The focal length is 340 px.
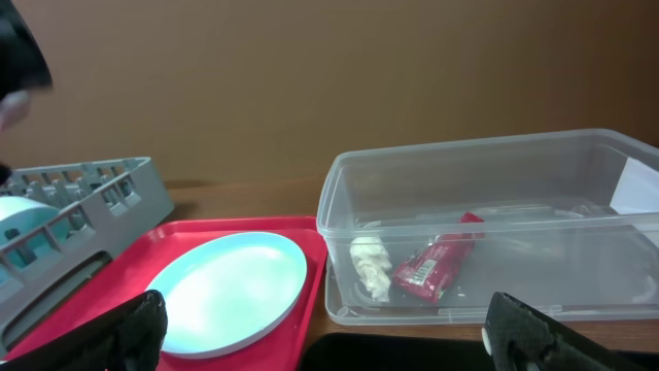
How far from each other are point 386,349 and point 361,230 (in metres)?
0.091

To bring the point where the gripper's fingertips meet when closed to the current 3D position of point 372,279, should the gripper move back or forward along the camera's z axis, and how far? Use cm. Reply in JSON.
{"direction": "forward", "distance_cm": 21.3}

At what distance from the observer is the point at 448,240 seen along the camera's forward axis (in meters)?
0.263

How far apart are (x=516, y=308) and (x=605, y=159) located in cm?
38.9

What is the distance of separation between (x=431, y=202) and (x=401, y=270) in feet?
0.592

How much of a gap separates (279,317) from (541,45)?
0.528 metres

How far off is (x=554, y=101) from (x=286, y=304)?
515mm

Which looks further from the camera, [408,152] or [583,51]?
[583,51]

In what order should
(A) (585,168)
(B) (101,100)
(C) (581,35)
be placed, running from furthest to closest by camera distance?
1. (B) (101,100)
2. (C) (581,35)
3. (A) (585,168)

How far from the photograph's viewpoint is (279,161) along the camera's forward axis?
64.0cm

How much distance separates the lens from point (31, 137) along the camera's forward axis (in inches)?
27.31

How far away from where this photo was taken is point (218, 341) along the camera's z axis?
1.035 feet

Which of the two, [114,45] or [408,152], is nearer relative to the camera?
[408,152]

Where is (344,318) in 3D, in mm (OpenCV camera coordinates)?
(17, 128, 317)

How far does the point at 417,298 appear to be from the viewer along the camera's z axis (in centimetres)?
30.6

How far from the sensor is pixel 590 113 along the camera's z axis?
530 millimetres

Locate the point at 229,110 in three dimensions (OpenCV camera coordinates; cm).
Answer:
(-17.7, -13.4, 60.9)

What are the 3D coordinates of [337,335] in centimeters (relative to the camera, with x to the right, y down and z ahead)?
(0.8, 11.6, 25.5)

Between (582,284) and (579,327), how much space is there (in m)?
0.035

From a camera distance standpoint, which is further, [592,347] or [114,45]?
[114,45]

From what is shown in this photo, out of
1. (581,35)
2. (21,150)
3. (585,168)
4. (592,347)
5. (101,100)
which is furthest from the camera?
(21,150)

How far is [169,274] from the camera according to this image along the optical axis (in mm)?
402

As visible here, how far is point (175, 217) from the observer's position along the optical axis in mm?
578

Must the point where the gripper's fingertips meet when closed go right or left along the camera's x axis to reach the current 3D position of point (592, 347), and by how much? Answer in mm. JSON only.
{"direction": "right", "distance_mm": 51}

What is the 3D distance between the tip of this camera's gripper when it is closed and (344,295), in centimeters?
24.3

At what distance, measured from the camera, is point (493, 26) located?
493 millimetres

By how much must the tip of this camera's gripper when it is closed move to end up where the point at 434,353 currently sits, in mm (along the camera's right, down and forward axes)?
(77, 86, 143)
